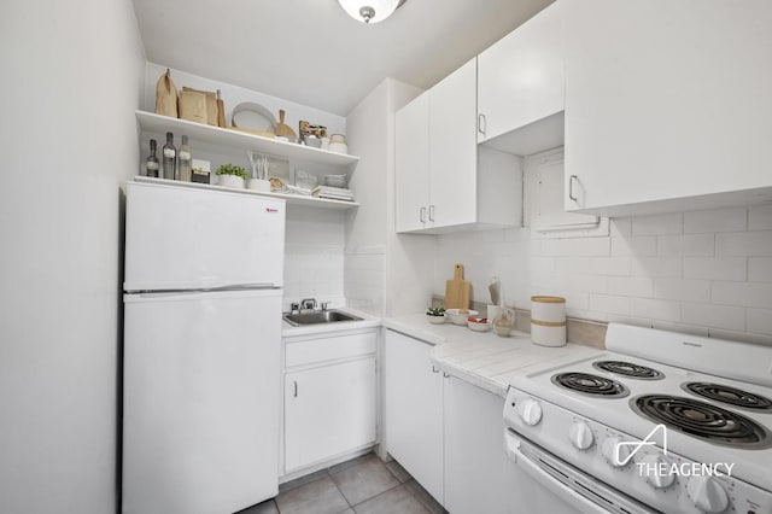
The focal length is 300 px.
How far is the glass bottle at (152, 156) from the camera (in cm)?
176.4
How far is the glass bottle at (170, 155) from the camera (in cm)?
183.3
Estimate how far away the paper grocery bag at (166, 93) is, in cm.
183.6
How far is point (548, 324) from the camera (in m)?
1.427
